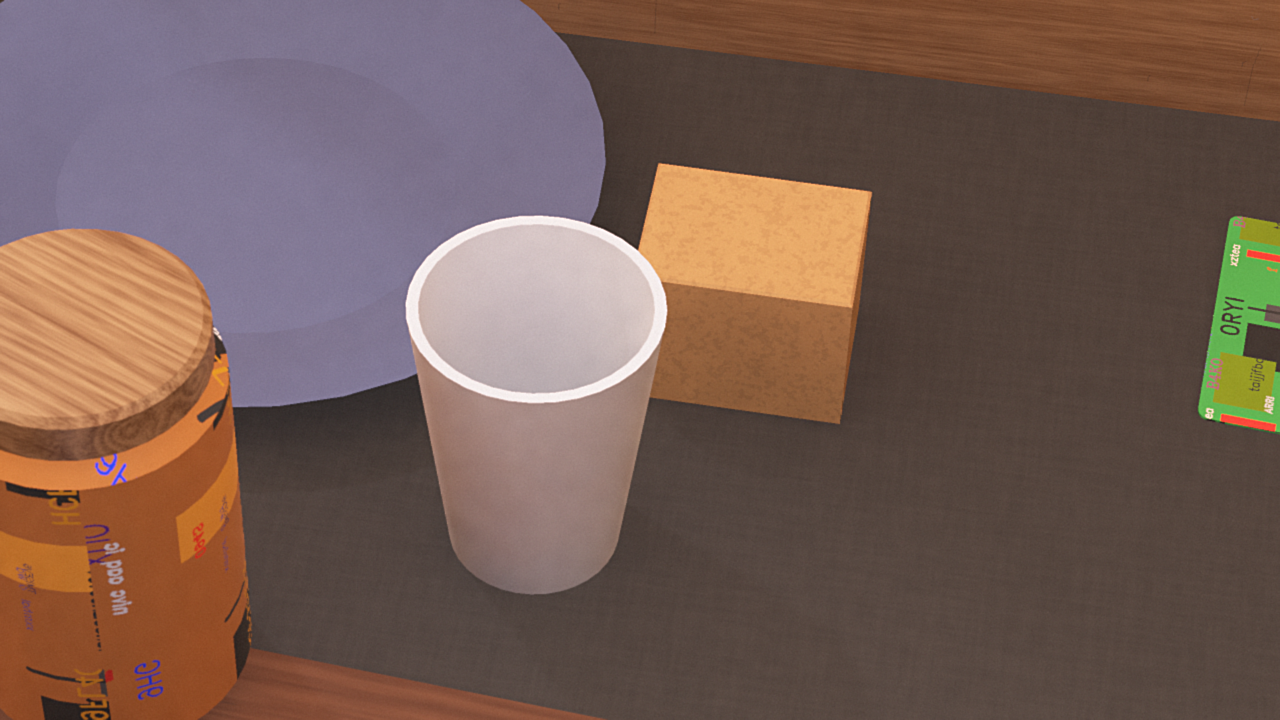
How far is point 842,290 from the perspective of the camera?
0.91 m

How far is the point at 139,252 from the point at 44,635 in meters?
0.10

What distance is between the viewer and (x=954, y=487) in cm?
92.5

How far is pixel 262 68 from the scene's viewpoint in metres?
1.03

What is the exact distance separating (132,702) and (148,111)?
0.25 m

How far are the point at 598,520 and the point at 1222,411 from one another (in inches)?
7.62

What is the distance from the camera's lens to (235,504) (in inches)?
32.43

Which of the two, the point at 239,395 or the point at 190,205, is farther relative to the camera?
the point at 190,205

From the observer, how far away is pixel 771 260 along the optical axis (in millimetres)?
915

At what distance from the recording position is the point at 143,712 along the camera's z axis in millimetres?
837

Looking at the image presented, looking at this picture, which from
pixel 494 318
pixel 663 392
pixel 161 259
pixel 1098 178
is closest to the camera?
pixel 161 259

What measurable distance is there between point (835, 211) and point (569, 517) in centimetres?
12.7

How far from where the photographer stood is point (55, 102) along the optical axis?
3.316ft

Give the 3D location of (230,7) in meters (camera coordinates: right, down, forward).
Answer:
(-0.129, -0.111, 1.040)

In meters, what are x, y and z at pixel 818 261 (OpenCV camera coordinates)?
(0.049, -0.027, 0.916)

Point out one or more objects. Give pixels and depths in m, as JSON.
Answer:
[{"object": "cup", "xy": [535, 336], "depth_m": 0.892}]

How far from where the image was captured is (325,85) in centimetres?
102.6

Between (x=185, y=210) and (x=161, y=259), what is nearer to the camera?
(x=161, y=259)
